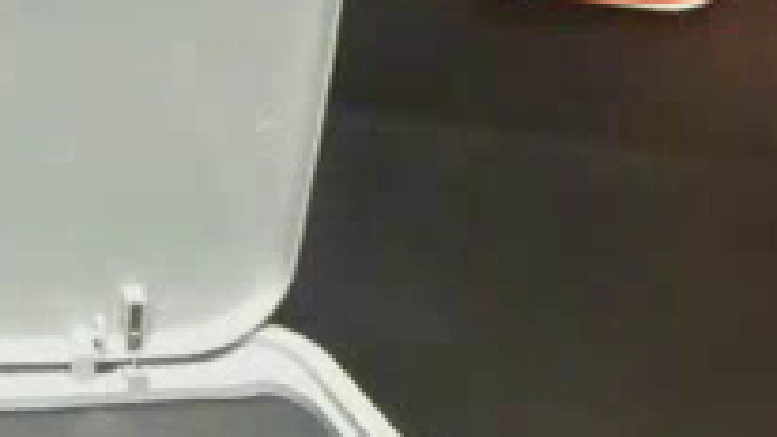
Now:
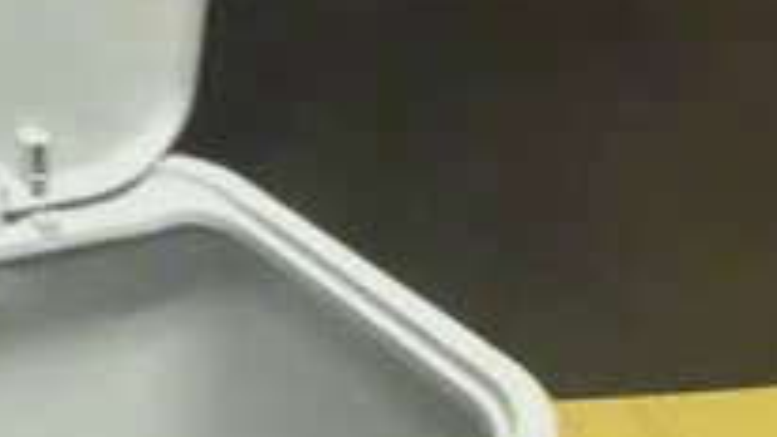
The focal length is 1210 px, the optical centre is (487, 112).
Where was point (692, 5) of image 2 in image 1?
out of view
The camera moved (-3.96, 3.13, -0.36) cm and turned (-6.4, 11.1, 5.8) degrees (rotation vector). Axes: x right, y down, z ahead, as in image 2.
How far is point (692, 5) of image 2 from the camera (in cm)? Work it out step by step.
Same point in image 1: out of view, so can't triangulate
Estimated depth ≈ 61.0 cm
